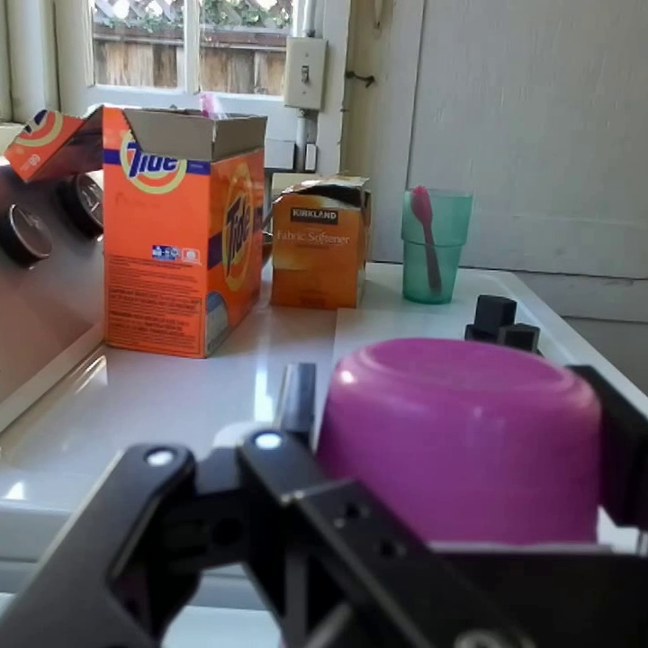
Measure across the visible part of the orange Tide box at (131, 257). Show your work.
Real span ~ 21.6 cm
Edge pixels: (129, 348), (136, 109)
Apparent span = sqrt((136 - 129)**2 + (348 - 109)**2) = 239 px
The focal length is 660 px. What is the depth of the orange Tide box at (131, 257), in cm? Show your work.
Distance from the camera = focal length * real span / apparent span = 660 * 21.6 / 239 = 59.6 cm
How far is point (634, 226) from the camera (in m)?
1.24
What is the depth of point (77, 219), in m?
0.67
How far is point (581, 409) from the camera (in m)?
0.13
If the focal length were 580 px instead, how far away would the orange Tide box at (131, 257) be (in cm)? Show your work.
Distance from the camera = focal length * real span / apparent span = 580 * 21.6 / 239 = 52.4 cm
